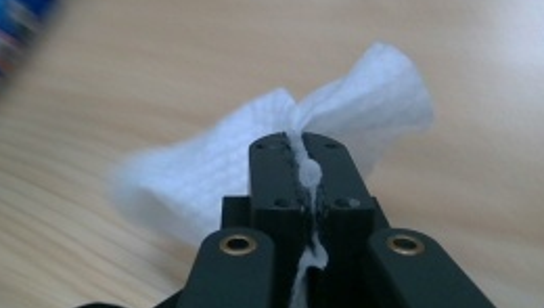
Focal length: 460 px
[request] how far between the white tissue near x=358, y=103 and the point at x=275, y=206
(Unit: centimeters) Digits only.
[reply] 6
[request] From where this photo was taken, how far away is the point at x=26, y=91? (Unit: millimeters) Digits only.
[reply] 227
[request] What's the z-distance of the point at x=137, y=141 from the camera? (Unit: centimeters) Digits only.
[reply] 19
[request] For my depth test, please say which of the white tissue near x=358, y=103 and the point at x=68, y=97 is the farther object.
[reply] point at x=68, y=97
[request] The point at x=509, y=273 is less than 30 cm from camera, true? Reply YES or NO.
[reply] YES
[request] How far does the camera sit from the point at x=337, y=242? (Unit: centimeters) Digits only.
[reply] 8
